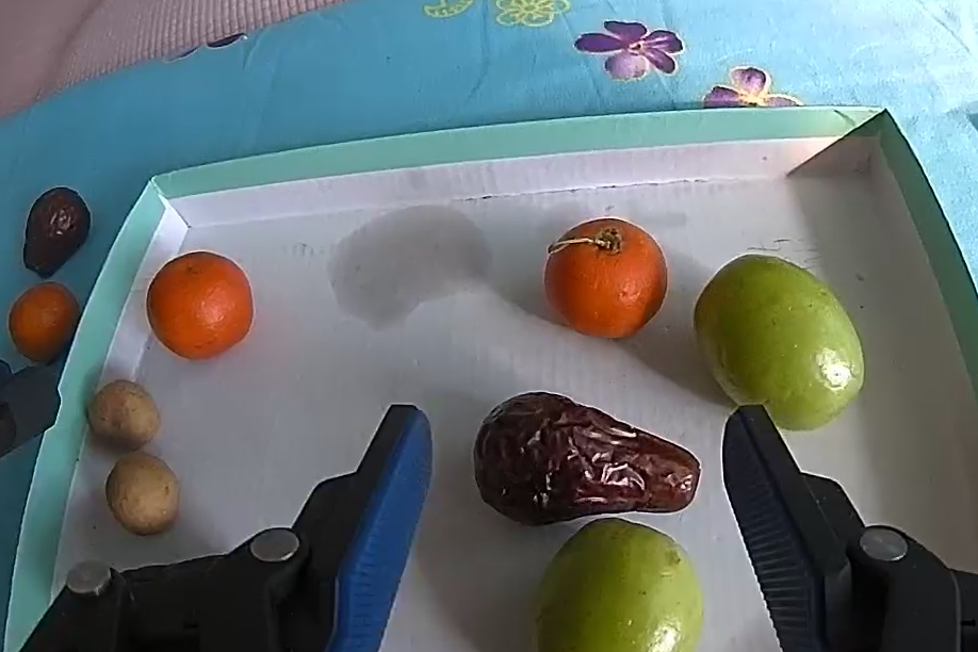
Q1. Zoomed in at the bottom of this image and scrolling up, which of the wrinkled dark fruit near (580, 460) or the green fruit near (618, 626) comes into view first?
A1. the green fruit

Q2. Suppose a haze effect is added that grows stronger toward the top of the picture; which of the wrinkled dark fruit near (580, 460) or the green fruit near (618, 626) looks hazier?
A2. the wrinkled dark fruit

